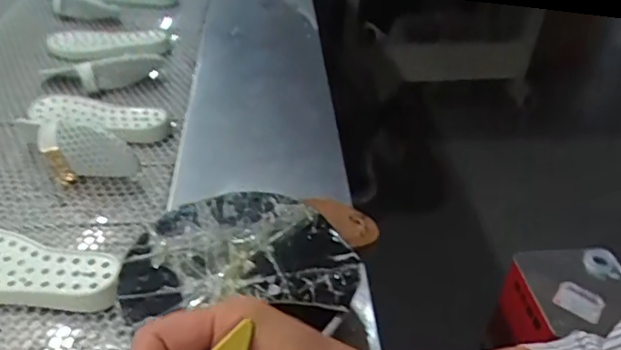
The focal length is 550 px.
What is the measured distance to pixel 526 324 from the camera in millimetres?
1298

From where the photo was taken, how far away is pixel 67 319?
615 mm

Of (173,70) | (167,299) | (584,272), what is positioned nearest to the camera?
(167,299)

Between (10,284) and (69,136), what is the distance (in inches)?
8.87

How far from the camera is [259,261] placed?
563 millimetres

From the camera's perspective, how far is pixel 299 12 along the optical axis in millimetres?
1580

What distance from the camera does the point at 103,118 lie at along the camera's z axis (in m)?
0.92

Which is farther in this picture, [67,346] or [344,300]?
[67,346]

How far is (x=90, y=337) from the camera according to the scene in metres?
0.60

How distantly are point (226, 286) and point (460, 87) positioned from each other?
162.9 cm

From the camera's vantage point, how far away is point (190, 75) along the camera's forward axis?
109.2 centimetres

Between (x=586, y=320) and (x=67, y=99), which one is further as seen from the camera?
(x=586, y=320)

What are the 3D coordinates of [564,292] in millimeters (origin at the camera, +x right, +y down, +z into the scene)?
(536, 247, 1163)

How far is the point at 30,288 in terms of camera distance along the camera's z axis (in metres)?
0.62

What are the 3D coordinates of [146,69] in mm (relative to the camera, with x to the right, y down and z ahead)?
(-299, -191, 1002)

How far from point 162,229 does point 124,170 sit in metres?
0.23

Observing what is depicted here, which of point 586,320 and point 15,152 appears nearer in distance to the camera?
point 15,152

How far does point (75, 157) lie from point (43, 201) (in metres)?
0.07

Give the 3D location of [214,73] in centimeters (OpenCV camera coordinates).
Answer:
(-21.2, -22.4, 121.5)

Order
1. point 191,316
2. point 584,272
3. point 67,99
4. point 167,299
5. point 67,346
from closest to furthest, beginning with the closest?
point 191,316
point 167,299
point 67,346
point 67,99
point 584,272

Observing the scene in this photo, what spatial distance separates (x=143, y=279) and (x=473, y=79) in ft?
5.23

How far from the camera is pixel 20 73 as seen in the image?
1063 millimetres

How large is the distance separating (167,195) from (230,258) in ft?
0.83
